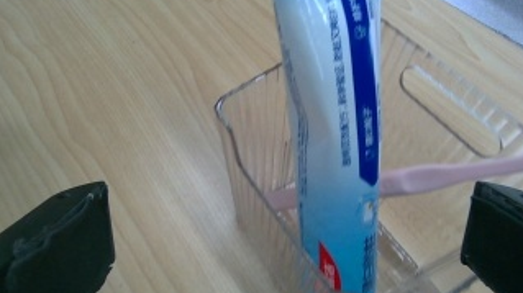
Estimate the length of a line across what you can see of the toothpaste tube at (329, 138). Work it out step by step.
Physical span ≈ 3.7 cm
Edges: (292, 138), (379, 138)
Span in pixels = 379 - 292 = 87 px
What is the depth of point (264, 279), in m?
0.217
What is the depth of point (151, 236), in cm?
23.0
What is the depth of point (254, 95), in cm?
16.1
